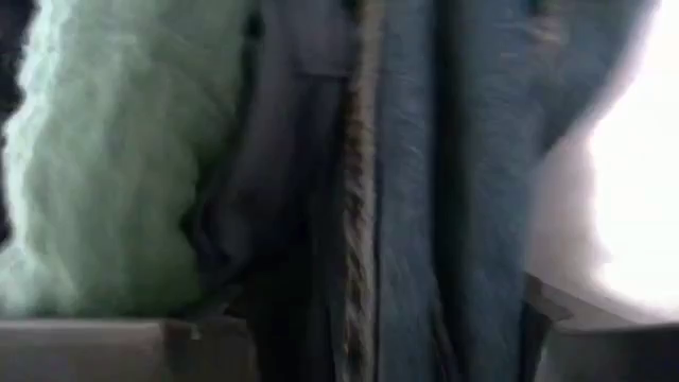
Question: Estimate depth: the surface at (654,246). I need it in centimeters.
Answer: About 9.0 cm from the camera.

Question: the surface at (637,94) further than 5 cm from cam
Answer: Yes

Question: I'd like the distance from the camera to the surface at (285,227). I need it in centimeters.
Answer: Estimated at 8.5 cm.

Question: The surface at (233,340): less than 2 cm from camera?
Answer: No

